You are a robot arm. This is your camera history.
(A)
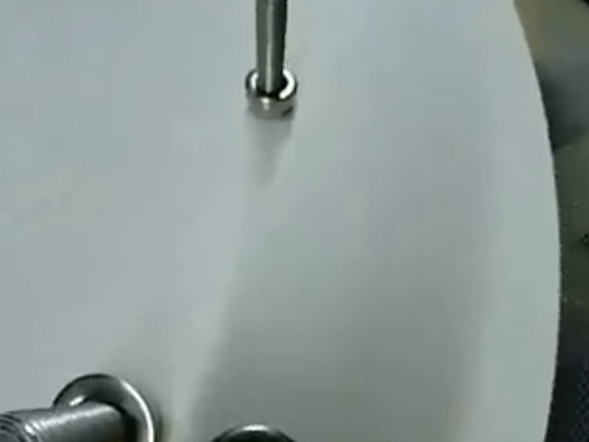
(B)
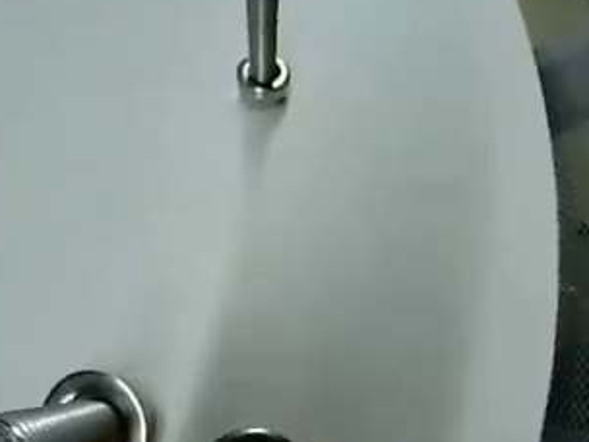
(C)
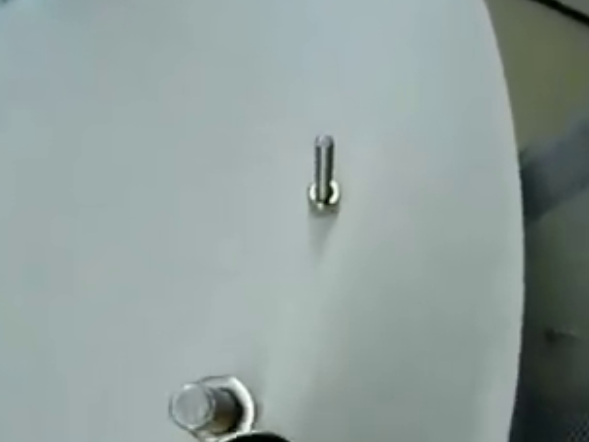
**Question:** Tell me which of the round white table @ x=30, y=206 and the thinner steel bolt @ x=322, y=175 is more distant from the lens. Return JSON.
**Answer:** {"answer": "round white table"}

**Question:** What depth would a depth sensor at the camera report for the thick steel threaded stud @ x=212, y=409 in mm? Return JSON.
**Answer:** {"answer_mm": 139}

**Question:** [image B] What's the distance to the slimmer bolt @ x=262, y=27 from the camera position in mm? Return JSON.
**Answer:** {"answer_mm": 122}

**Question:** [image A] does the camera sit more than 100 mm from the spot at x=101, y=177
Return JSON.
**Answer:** {"answer": true}

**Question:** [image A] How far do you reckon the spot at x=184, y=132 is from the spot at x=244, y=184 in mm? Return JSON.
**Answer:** {"answer_mm": 34}

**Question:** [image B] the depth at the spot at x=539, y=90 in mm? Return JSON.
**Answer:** {"answer_mm": 183}

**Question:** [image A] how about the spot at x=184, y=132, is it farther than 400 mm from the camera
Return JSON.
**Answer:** {"answer": false}

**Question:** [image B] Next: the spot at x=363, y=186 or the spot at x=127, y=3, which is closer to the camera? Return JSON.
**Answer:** {"answer": "spot at x=363, y=186"}

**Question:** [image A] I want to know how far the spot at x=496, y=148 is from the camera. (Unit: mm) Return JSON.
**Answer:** {"answer_mm": 171}

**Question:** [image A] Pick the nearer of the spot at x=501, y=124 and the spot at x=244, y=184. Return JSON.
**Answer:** {"answer": "spot at x=244, y=184"}

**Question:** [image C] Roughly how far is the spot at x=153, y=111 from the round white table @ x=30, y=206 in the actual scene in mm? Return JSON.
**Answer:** {"answer_mm": 122}

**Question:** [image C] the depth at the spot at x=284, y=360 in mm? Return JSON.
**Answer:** {"answer_mm": 212}

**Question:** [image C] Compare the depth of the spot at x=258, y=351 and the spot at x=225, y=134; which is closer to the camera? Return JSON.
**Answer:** {"answer": "spot at x=258, y=351"}

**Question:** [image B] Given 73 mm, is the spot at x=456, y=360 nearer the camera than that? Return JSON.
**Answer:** {"answer": false}

